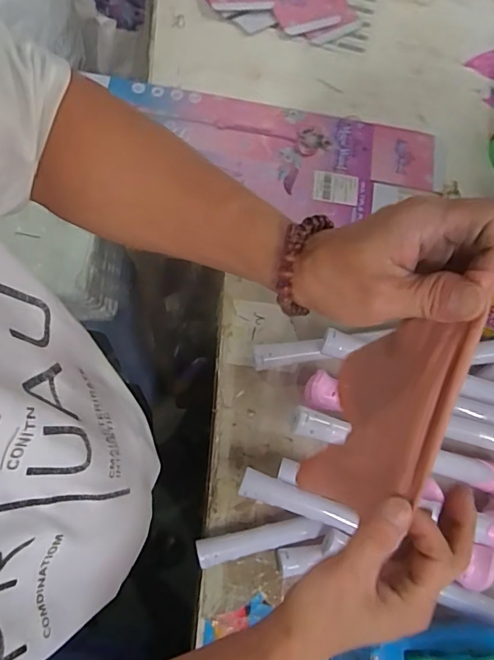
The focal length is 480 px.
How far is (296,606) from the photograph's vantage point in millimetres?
255

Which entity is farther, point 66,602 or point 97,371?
point 97,371

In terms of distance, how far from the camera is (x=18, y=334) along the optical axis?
0.29 metres

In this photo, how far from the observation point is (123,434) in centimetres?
36.9

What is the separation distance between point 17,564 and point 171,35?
2.918ft

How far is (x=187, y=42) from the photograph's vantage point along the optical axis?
0.91 m

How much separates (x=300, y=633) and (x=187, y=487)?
3.477 feet

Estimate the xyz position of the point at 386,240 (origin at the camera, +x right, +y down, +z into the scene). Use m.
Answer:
(0.070, -0.038, 0.259)

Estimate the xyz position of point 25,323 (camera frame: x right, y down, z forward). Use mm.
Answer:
(-140, 2, 303)

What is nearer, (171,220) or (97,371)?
(171,220)

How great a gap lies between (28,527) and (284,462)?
0.35 metres

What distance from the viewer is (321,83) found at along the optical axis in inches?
35.34

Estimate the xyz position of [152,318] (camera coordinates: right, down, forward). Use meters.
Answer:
(-0.203, -0.004, 1.036)

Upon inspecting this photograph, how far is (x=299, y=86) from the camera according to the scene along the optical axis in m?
0.89

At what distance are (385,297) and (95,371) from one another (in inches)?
8.83

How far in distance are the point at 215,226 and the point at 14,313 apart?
133mm

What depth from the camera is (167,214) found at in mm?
322

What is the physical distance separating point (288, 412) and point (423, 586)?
0.40 metres

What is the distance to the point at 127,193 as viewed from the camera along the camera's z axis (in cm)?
32.4

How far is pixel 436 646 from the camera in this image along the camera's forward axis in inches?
17.67
